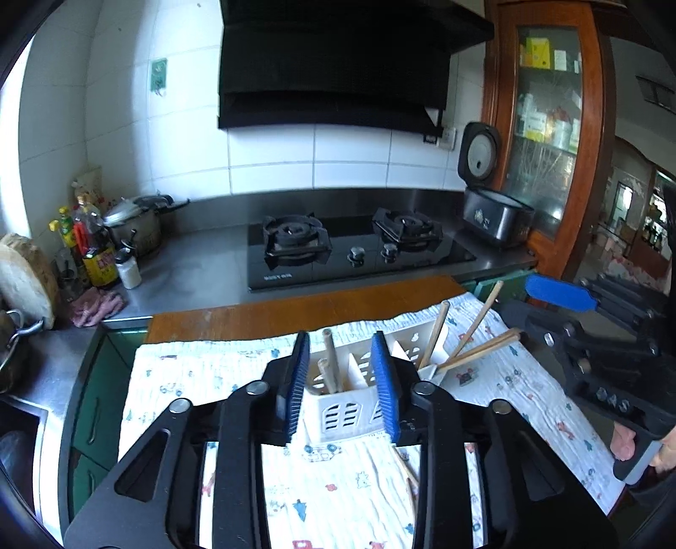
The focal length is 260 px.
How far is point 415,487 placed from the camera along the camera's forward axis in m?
0.240

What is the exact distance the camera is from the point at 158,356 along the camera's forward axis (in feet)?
1.278

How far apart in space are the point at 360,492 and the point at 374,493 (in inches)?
0.74

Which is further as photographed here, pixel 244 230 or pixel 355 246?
pixel 244 230

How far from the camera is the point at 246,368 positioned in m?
0.404

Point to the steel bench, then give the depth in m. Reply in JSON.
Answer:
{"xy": [203, 262], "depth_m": 0.711}

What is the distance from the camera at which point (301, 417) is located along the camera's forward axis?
0.334m

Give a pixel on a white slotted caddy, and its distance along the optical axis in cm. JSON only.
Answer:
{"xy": [351, 412], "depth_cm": 26.3}

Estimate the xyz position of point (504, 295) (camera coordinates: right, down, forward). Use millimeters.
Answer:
(622, 88, 854)

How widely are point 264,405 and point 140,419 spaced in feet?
1.331

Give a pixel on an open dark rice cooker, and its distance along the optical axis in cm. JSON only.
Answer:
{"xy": [492, 211], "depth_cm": 87.4}

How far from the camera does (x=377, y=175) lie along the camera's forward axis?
1.058 meters

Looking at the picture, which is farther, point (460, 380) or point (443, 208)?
point (443, 208)

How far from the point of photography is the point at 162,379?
0.350m

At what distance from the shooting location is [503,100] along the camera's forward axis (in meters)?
0.873

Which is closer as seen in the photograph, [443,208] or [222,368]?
[222,368]

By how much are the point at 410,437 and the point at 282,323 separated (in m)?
0.467

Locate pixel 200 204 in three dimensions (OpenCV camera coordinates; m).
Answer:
(-0.534, -0.260, 0.866)

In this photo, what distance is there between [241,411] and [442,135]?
1.286 metres

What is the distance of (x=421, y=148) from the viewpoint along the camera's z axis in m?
1.043

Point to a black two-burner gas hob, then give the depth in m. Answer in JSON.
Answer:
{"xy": [359, 251], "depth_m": 0.753}
